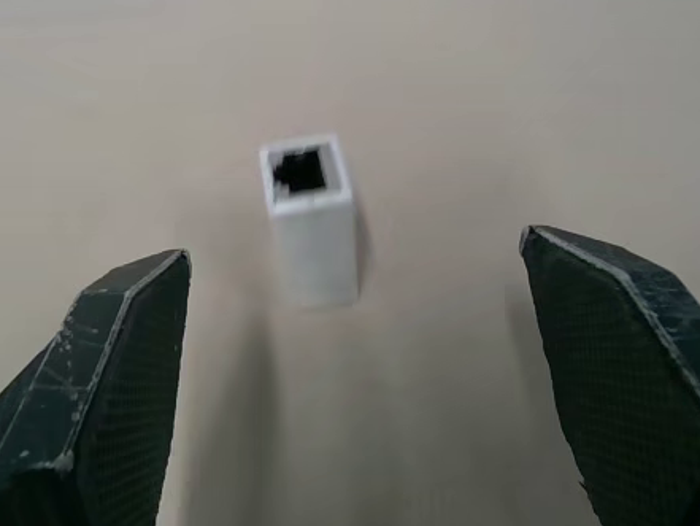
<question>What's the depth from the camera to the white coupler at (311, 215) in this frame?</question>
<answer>4.2 inches</answer>
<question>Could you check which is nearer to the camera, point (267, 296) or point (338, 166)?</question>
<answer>point (338, 166)</answer>
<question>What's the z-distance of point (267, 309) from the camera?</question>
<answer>5.1 inches</answer>
